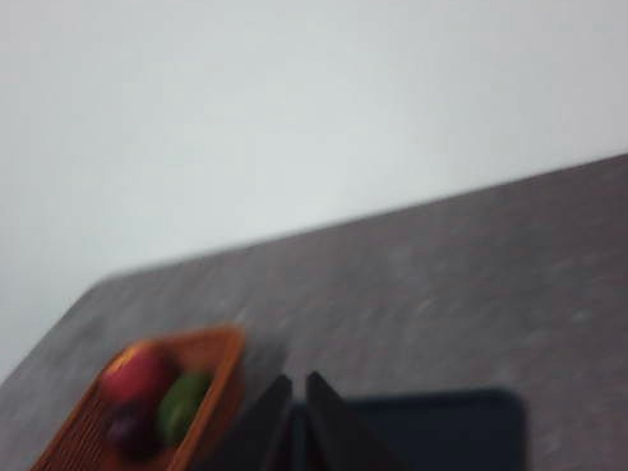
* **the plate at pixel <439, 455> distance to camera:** 17.8 in.
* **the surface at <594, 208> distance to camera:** 25.2 in.
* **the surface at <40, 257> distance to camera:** 42.7 in.
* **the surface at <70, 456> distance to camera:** 22.9 in.
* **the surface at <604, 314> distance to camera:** 20.1 in.
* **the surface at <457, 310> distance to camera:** 23.3 in.
